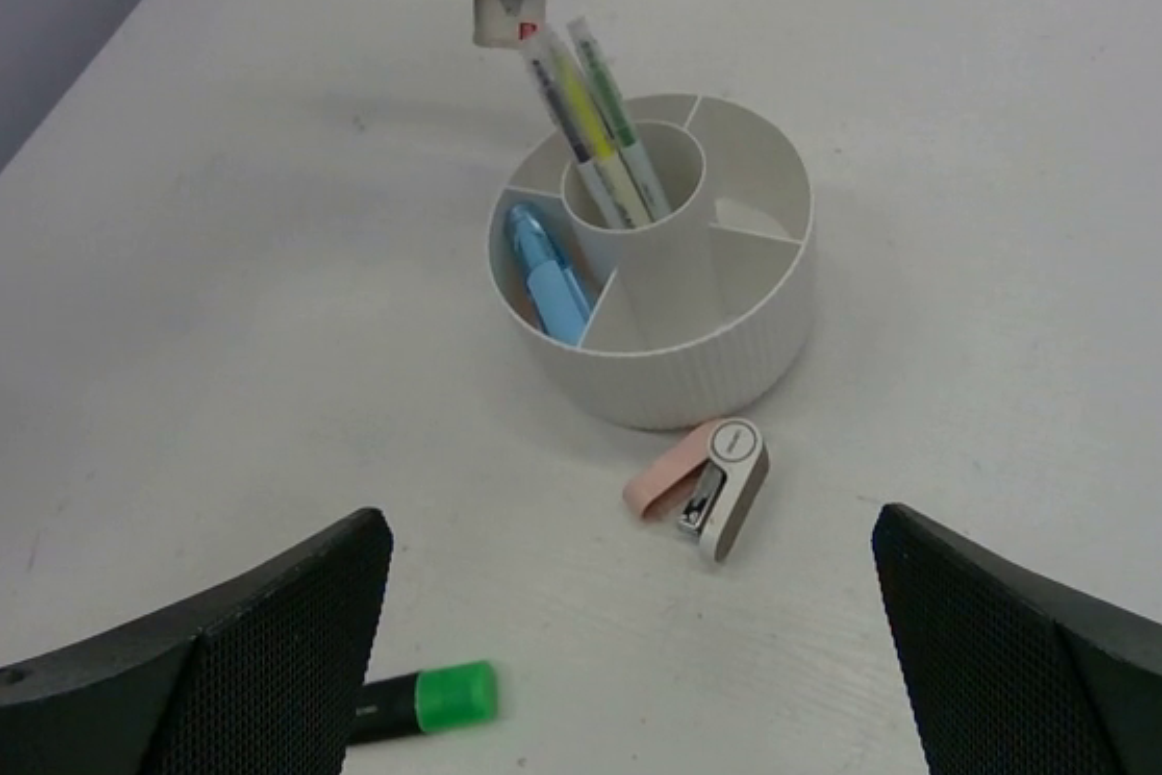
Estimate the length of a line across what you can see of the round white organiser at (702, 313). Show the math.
Actual size ≈ 16.1 cm
Opposite edges: (651, 96), (651, 428)
Size in pixels = 428 - 96 = 332 px
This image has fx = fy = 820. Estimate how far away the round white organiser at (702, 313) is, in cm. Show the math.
Depth = focal length * actual size / size in pixels = 820 * 16.1 / 332 = 39.8 cm
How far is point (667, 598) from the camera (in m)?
0.377
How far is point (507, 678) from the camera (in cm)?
37.5
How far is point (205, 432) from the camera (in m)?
0.479
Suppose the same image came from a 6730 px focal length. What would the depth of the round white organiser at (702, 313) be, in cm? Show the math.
Depth = focal length * actual size / size in pixels = 6730 * 16.1 / 332 = 326.4 cm
